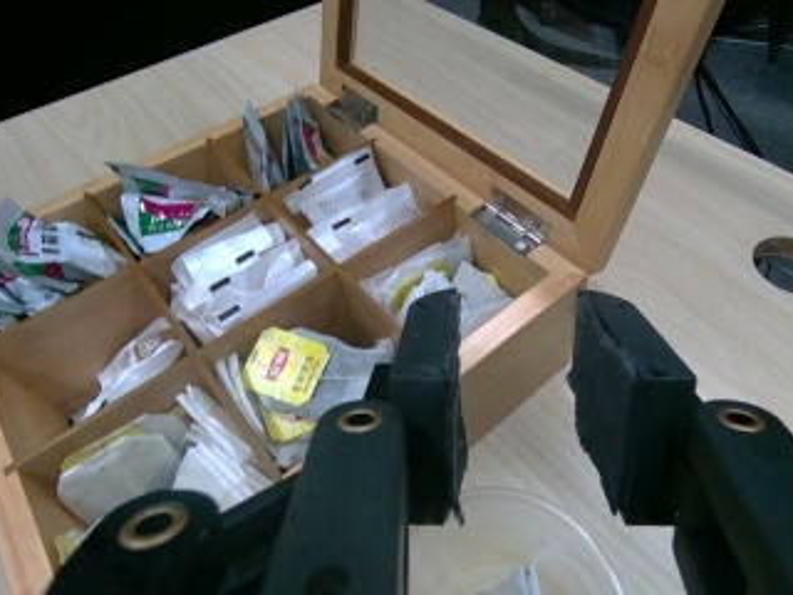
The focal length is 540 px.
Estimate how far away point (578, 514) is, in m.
0.248
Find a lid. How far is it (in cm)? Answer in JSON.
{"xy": [546, 132], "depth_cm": 24.6}
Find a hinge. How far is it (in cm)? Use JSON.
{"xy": [504, 216], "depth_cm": 26.6}
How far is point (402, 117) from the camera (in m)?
0.302
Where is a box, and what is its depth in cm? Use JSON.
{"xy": [541, 221], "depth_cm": 25.4}
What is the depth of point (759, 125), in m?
1.490
